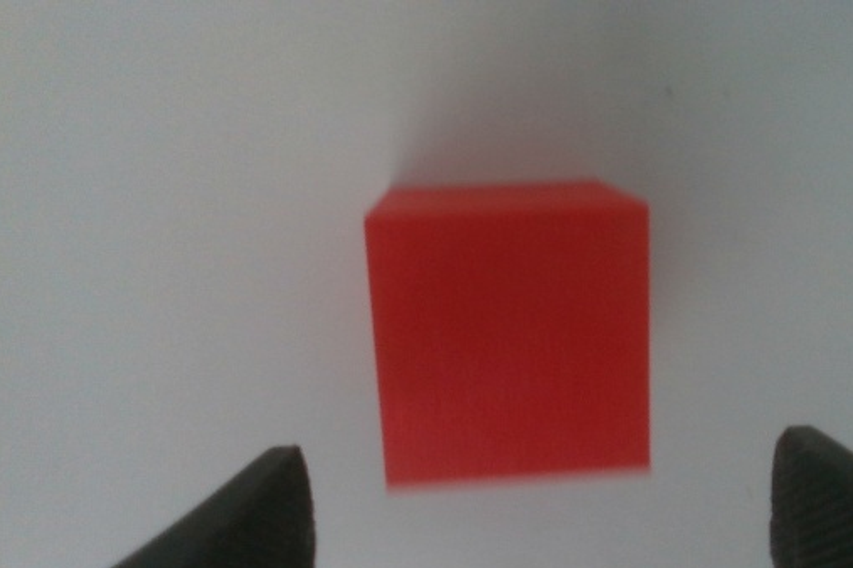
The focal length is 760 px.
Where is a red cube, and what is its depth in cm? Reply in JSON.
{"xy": [508, 333], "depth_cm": 13.4}
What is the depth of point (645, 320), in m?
0.139
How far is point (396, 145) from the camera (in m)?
0.174
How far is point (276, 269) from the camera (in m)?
0.177
